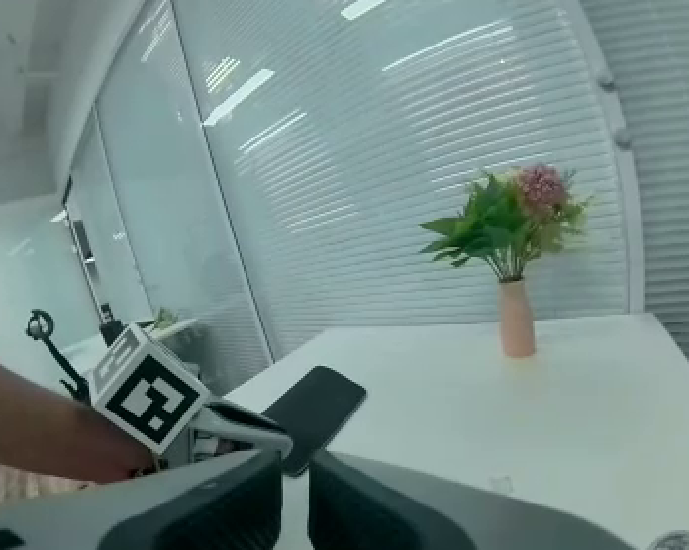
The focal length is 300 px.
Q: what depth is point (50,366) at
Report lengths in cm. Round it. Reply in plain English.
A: The camera is separated from point (50,366) by 238 centimetres.
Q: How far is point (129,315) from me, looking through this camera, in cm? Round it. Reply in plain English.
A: Point (129,315) lies at roughly 214 centimetres from the camera.
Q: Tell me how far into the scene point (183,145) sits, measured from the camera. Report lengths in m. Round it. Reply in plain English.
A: From the lens, point (183,145) is about 1.14 metres away.
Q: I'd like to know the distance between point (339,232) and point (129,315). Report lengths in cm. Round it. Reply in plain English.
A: From point (339,232) to point (129,315) it is 225 centimetres.
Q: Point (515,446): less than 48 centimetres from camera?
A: Yes.
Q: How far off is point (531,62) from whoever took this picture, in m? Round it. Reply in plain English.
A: Looking through the camera, point (531,62) is about 0.51 metres away.
